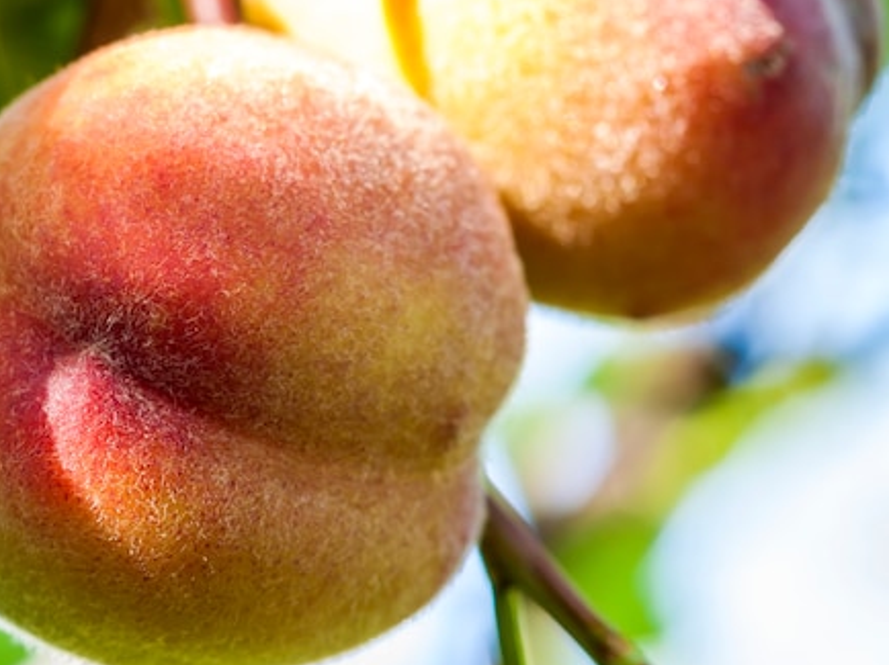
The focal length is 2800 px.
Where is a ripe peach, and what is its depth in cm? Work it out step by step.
Position in the image: (209, 355)
Edges: (56, 643), (357, 78)
Size in pixels = √((357 − 56)² + (643 − 78)²) = 640 px
True size ≈ 6.7 cm
Depth = focal length × true size / size in pixels = 2800 × 6.7 / 640 = 29.3 cm
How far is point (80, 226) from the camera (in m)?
0.293
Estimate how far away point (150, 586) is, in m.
0.289
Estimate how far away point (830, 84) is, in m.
0.330
